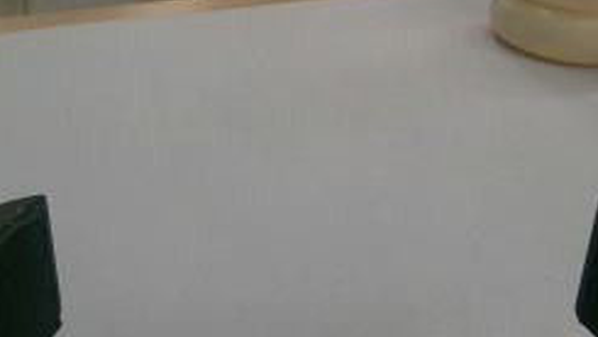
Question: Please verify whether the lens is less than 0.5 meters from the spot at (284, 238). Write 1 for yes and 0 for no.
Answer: 1

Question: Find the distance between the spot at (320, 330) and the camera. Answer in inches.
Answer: roughly 6.5 inches

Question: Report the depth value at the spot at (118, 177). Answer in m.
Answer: roughly 0.227 meters

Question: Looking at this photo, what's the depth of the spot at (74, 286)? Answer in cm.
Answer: roughly 17.3 centimeters

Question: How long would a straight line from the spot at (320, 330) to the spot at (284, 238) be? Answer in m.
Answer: roughly 0.045 meters

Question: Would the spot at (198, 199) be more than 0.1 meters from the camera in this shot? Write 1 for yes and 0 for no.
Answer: 1

